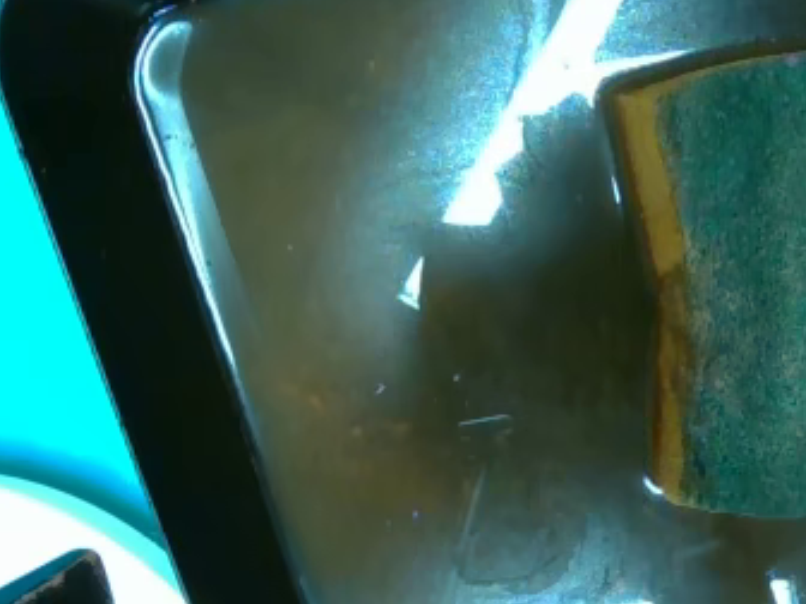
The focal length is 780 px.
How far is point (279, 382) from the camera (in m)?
0.20
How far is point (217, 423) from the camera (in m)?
0.20
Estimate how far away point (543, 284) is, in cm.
19.1
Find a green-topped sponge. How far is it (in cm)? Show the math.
Pixel: (754, 135)
Endpoints: (750, 60), (803, 513)
Size in the image = √((803 - 750)² + (513 - 60)²) = 456 px
True size ≈ 9.3 cm
Depth = focal length × true size / size in the image = 780 × 9.3 / 456 = 15.9 cm
